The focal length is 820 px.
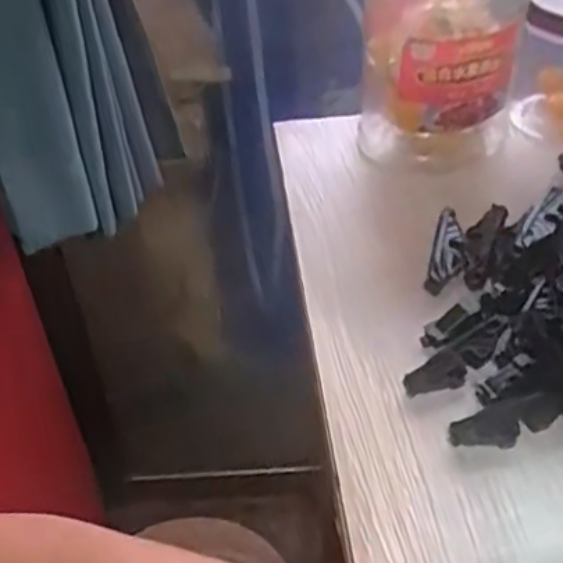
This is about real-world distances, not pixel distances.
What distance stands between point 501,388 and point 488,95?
0.25 metres

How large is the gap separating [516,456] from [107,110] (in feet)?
1.57

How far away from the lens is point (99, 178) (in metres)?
0.87

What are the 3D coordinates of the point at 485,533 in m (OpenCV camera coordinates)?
(0.102, 0.125, 0.400)

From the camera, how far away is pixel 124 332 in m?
1.57

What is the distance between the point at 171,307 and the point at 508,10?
1.04 m

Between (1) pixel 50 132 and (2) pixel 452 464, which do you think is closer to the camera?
(2) pixel 452 464

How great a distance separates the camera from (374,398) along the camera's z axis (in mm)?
468

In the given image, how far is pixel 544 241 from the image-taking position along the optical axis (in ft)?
1.68

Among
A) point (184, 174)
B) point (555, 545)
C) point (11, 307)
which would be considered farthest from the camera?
point (184, 174)

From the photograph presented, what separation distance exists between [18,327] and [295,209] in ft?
1.97

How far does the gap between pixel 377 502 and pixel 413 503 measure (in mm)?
18

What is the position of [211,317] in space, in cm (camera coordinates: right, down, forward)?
(-12.8, 6.8, 151.5)

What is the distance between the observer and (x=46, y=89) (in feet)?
2.37

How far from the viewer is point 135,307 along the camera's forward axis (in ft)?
5.01

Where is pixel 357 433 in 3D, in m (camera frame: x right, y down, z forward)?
(0.042, 0.084, 0.447)

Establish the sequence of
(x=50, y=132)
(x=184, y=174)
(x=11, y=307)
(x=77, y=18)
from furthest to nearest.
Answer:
1. (x=184, y=174)
2. (x=11, y=307)
3. (x=50, y=132)
4. (x=77, y=18)

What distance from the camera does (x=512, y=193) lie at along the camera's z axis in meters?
0.65

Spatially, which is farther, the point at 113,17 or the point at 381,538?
the point at 113,17

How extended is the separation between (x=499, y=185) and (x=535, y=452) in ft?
0.92

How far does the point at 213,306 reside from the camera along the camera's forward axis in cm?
150.2

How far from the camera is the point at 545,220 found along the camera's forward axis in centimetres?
53.2

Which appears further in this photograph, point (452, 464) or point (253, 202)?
point (253, 202)
